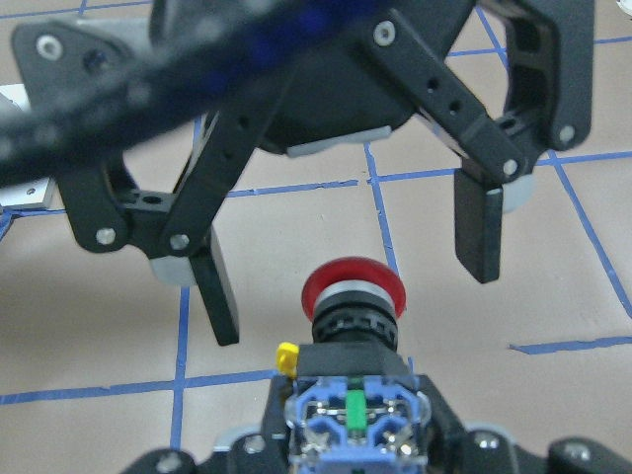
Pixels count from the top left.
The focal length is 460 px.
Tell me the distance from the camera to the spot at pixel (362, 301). 6.0 inches
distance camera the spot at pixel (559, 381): 17.7 inches
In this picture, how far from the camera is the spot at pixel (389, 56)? 4.6 inches
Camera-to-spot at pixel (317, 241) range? 21.6 inches
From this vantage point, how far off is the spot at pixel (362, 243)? 21.5 inches
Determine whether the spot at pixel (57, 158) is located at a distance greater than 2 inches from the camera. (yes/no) yes
